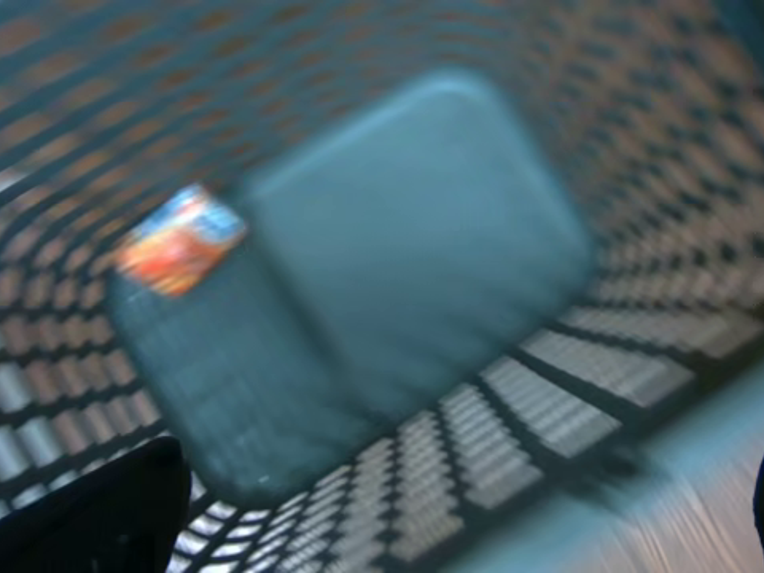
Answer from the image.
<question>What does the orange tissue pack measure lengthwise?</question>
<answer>7.8cm</answer>
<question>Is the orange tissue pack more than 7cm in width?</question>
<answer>no</answer>
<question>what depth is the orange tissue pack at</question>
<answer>36.5cm</answer>
